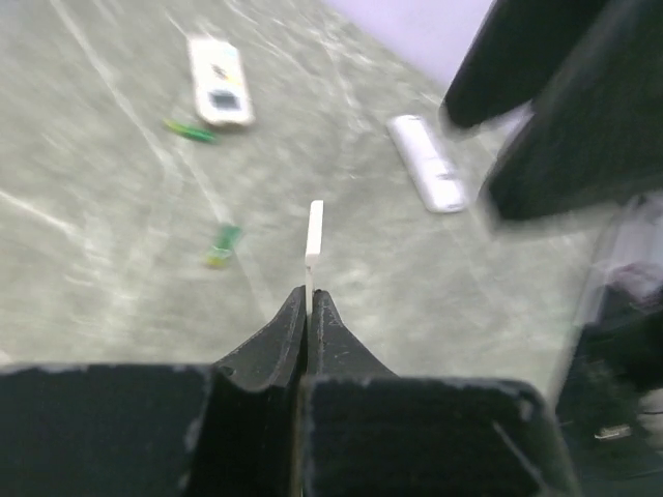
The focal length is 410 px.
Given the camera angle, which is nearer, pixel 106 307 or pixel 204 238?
pixel 106 307

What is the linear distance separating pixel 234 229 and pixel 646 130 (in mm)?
321

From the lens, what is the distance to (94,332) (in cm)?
28.8

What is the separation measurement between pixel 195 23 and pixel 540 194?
55.5 centimetres

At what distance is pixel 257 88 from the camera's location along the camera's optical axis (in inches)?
18.78

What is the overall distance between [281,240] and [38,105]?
262mm

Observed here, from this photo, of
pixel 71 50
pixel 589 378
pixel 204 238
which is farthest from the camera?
pixel 71 50

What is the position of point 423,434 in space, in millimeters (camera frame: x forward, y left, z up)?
(32, -7, -15)

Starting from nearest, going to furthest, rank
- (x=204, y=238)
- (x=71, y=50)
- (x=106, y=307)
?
1. (x=106, y=307)
2. (x=204, y=238)
3. (x=71, y=50)

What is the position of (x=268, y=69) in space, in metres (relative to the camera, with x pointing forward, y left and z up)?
(0.502, 0.076, 0.225)

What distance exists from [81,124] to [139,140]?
5.3cm

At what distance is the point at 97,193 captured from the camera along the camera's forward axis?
0.346 metres

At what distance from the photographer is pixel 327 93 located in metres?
0.511

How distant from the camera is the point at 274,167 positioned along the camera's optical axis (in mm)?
419

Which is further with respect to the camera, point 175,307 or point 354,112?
point 354,112

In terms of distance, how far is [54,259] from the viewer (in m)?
0.307

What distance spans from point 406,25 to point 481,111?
0.560 m

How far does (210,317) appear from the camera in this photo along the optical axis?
31.7 cm

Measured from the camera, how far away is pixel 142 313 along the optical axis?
0.304 m

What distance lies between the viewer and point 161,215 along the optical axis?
13.86 inches

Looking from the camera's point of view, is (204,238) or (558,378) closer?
(204,238)

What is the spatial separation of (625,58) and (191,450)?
82 mm

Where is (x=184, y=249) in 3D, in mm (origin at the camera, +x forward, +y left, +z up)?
(342, 123, 2)
